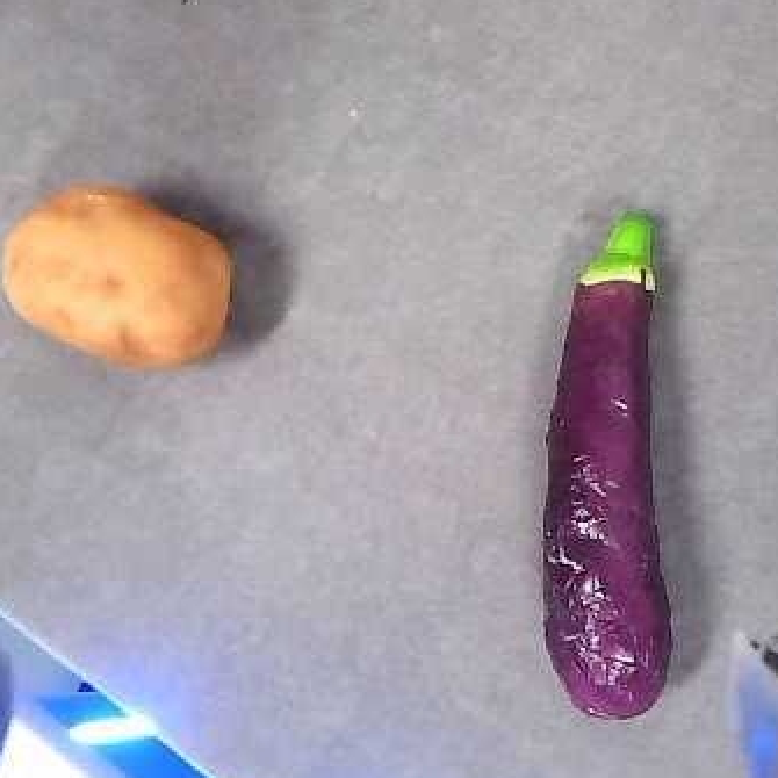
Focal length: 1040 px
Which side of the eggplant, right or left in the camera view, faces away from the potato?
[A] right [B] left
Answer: A
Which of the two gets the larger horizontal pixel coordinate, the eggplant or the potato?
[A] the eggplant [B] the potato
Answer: A
